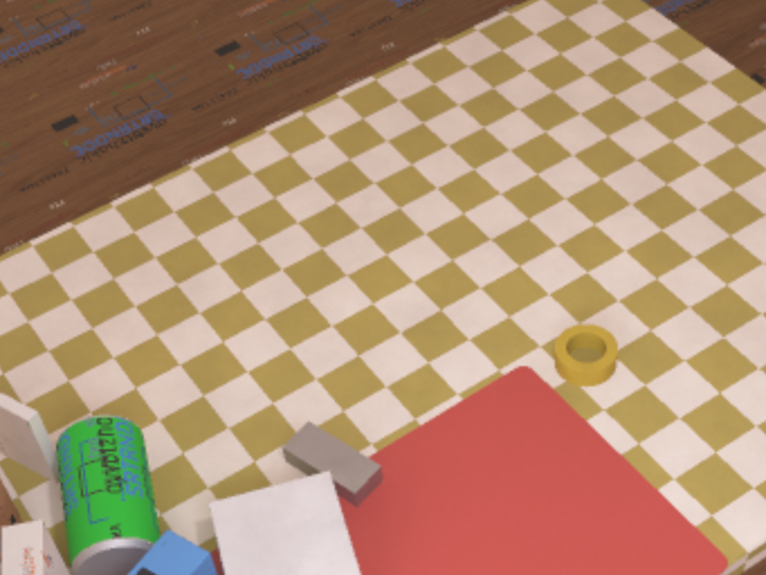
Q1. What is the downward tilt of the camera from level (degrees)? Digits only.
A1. 47

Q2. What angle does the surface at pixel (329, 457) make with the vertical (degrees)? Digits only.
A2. 90

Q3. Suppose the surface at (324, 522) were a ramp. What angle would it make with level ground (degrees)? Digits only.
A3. 0

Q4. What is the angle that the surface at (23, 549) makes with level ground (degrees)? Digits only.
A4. 0

